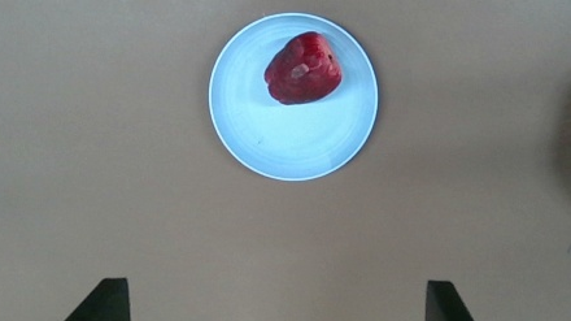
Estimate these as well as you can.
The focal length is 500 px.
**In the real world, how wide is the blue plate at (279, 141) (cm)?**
Roughly 20.1 centimetres

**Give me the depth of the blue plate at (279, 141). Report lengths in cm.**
Roughly 61.9 centimetres

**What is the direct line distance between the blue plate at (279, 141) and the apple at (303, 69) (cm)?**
Roughly 12.2 centimetres

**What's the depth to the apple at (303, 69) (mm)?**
Roughly 532 millimetres

